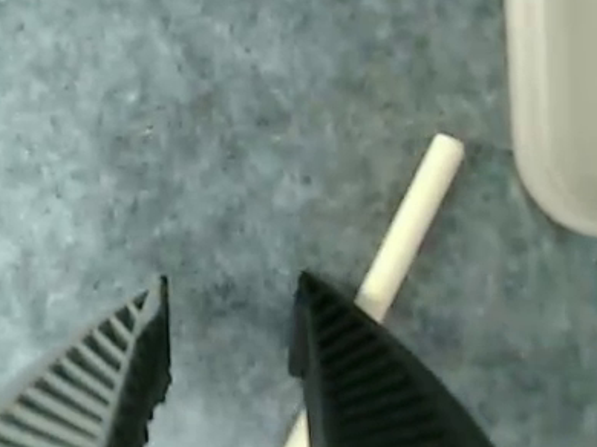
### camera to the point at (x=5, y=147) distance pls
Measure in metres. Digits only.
0.130

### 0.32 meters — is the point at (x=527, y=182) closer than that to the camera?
yes

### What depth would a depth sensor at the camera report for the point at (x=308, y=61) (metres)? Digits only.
0.130

